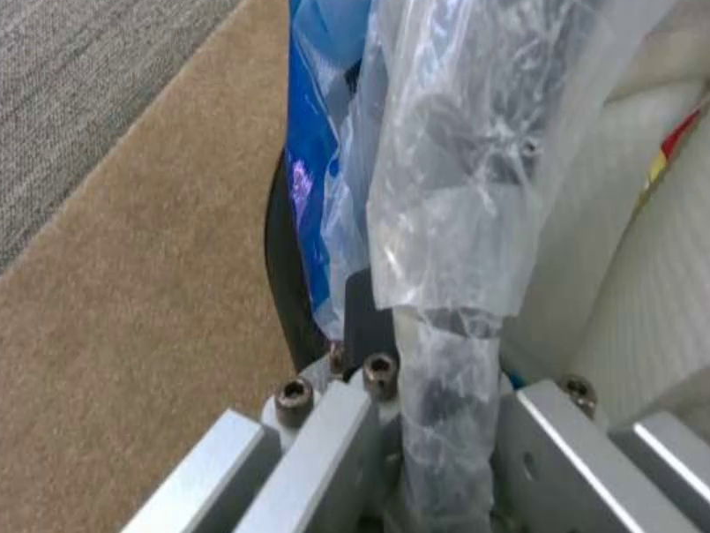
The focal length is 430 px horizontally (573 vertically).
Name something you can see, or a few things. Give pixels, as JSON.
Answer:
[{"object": "liner", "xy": [451, 210]}, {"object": "black wall", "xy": [287, 281]}]

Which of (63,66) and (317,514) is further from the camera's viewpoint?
(63,66)

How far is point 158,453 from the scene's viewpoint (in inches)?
13.90

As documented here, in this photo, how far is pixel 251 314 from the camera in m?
0.415

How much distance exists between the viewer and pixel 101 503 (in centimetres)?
33.2

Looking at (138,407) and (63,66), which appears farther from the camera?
(63,66)

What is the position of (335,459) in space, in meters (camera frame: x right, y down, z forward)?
(-0.003, 0.026, 0.076)

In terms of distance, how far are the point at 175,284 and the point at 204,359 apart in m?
0.064

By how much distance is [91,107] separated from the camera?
474mm

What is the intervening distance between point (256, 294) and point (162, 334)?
0.088 m

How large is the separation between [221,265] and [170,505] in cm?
37.6

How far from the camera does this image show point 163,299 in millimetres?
403

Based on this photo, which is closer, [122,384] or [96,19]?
[122,384]

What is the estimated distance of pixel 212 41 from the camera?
547 millimetres

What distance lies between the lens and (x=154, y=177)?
45.0 centimetres

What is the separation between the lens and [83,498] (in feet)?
1.083

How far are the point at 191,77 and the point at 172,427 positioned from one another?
0.314 metres

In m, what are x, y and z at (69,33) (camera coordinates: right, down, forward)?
(-0.339, -0.207, 0.508)
